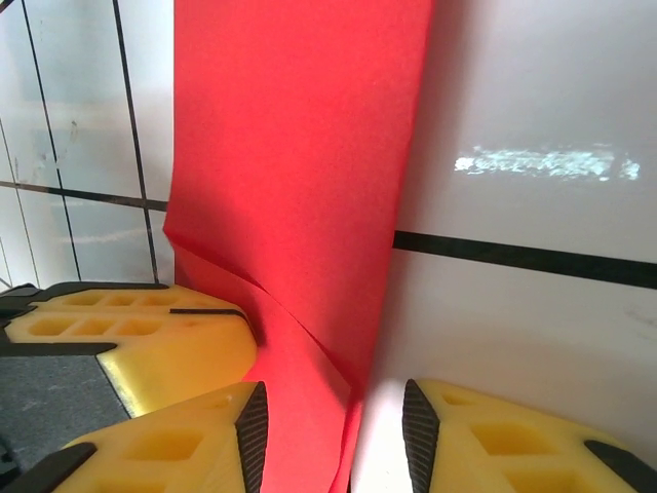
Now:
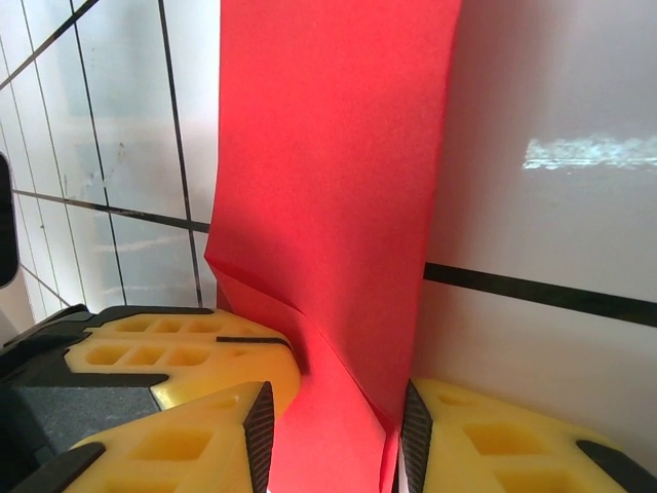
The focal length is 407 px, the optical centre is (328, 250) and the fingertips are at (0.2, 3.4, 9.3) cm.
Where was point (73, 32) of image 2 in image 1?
[20, 6]
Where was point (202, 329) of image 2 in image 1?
[156, 302]
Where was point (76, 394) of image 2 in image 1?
[16, 364]
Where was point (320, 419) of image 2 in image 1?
[277, 388]
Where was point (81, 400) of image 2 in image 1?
[21, 369]
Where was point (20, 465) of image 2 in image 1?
out of view
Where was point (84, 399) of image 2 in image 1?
[25, 368]
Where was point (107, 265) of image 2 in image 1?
[61, 247]
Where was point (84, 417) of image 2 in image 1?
[25, 388]
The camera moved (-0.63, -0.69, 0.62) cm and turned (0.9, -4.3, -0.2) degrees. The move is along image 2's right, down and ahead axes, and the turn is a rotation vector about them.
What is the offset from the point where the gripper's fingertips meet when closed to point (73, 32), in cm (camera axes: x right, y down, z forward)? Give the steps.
Same point in image 1: (20, 6)
Lens distortion: small
With the camera's turn undone = (20, 6) rotated by (-0.9, 4.3, 0.2) degrees = (69, 26)
Disparity in y = 26 - 32 = -6 px, too small to triangulate
Depth ≈ 21.5 cm
Right of the camera ≈ -13.6 cm
Down from the camera ≈ -11.7 cm
Offset = (right, down, depth) - fingertips = (-13.6, -11.7, 21.5) - (0.2, 3.4, 9.3) = (-13.8, -15.1, 12.2) cm
Between the fingers? no
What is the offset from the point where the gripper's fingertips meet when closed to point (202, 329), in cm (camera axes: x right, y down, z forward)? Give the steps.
Same point in image 1: (156, 302)
Lens distortion: small
With the camera's turn undone = (156, 302) rotated by (-0.9, 4.3, 0.2) degrees = (190, 306)
Disparity in y = 306 - 329 = -23 px
Pixels from centre = 306 - 250 = 56 px
Depth = (focal length × move down - pixels from centre × move ahead) / disparity = (407 × (-0.69) - 56 × 0.62) / (-23) = (-280.83 - 34.72) / (-23) = -315.55 / (-23) = 13.7 cm
Right of the camera = (x - centre x) × depth / focal length = (202 - 328) × 13.7 / 407 = -4.2 cm
Down from the camera = (y - centre y) × depth / focal length = (329 - 250) × 13.7 / 407 = 2.7 cm
Offset = (right, down, depth) - fingertips = (-4.2, 2.7, 13.7) - (0.2, 3.4, 9.3) = (-4.4, -0.7, 4.4) cm
Between the fingers? no
